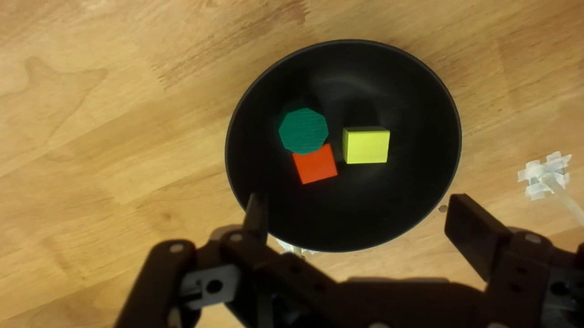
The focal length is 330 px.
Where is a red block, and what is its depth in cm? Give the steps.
Pixel: (315, 165)
Opposite edges: (297, 169), (334, 158)
Size in the image = sqrt((334 - 297)^2 + (169 - 158)^2) = 39 px
Actual size: about 3.3 cm
Depth = focal length * actual size / size in the image = 330 * 3.3 / 39 = 27.9 cm
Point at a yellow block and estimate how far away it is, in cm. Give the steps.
Pixel: (366, 146)
Opposite edges: (342, 145), (388, 145)
Size in the image = 388 - 342 = 46 px
Actual size: about 3.8 cm
Depth = focal length * actual size / size in the image = 330 * 3.8 / 46 = 27.3 cm
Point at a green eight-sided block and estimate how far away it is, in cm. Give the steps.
Pixel: (304, 131)
Opposite edges: (280, 137), (326, 125)
Size in the image = sqrt((326 - 280)^2 + (137 - 125)^2) = 48 px
Actual size: about 3.8 cm
Depth = focal length * actual size / size in the image = 330 * 3.8 / 48 = 26.1 cm
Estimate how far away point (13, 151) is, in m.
0.312
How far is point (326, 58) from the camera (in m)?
0.245
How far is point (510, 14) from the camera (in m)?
0.259
